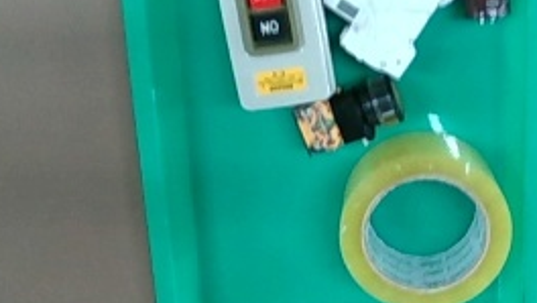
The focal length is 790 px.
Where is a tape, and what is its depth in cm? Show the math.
Location: (422, 283)
Edges: (340, 222), (511, 222)
Size in the image = 511 - 340 = 171 px
Real size ≈ 10.9 cm
Distance from the camera = focal length × real size / size in the image = 790 × 10.9 / 171 = 50.4 cm
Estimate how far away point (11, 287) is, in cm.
56.7
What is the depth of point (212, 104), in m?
0.527
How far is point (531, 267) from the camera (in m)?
0.537
